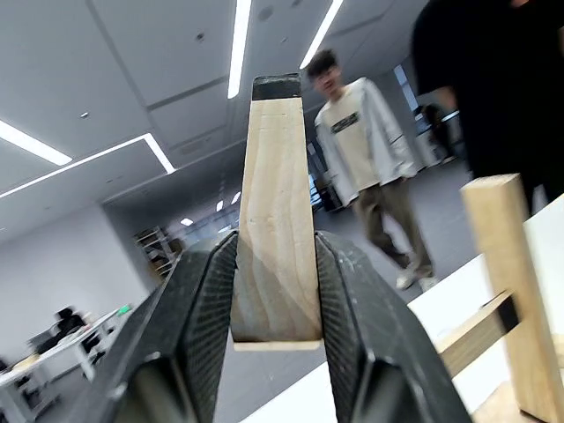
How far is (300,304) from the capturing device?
0.085m

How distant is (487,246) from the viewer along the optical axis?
0.785ft

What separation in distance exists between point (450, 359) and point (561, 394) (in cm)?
12.1

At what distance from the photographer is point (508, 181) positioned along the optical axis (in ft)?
0.721

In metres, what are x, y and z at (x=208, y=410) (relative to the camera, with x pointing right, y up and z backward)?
(-0.017, -0.043, -0.063)

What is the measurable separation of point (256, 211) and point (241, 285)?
0.026m

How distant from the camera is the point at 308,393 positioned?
17.57 inches

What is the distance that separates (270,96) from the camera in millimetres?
123

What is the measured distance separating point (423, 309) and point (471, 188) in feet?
1.118

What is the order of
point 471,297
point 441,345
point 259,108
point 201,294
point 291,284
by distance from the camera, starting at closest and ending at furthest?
point 201,294, point 291,284, point 259,108, point 441,345, point 471,297

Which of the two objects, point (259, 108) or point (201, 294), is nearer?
point (201, 294)

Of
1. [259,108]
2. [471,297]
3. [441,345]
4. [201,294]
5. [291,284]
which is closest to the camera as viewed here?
[201,294]

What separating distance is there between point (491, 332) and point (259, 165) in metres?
0.241

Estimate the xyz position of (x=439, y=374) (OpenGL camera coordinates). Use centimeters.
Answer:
(2.7, -2.6, -4.6)

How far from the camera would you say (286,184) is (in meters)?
0.100

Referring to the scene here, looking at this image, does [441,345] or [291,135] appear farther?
[441,345]

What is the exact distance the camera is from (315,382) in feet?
1.518

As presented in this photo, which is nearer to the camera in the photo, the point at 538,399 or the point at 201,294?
the point at 201,294

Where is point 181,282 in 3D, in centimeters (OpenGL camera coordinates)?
(-2.4, -1.4, -6.5)

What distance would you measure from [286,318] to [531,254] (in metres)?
0.248

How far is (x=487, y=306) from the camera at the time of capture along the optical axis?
23.0cm

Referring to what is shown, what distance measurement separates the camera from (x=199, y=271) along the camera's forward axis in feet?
0.224

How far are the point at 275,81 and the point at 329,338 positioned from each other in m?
0.116
